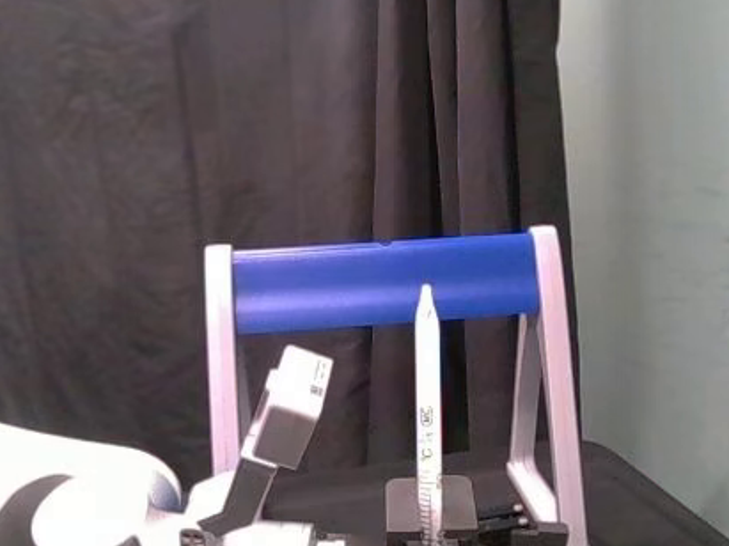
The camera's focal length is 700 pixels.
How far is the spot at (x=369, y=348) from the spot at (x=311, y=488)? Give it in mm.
Around 437 millimetres
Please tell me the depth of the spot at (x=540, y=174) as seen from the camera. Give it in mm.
Around 917 millimetres
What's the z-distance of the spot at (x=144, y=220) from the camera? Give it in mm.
Around 1288 millimetres
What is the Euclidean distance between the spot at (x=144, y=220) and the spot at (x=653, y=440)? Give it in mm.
Around 986 millimetres
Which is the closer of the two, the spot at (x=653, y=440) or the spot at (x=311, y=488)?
The spot at (x=311, y=488)
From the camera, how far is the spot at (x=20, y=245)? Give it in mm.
Around 1333 millimetres
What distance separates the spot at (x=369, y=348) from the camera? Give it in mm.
Around 1171 millimetres
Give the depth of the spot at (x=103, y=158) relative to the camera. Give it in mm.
Around 1283 millimetres
